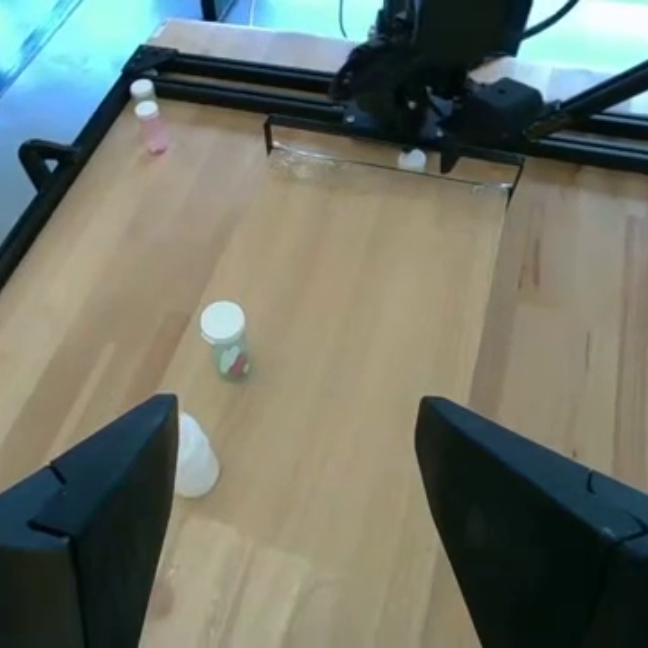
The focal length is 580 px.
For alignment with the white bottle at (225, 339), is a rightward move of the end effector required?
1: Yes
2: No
2
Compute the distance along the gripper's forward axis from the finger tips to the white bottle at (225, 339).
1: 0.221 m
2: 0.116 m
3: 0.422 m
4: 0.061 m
1
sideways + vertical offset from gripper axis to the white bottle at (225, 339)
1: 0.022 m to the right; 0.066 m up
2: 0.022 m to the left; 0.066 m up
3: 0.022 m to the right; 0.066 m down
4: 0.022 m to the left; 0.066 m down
4
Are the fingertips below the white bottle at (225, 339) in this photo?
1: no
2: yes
2
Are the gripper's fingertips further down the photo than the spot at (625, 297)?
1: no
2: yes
2
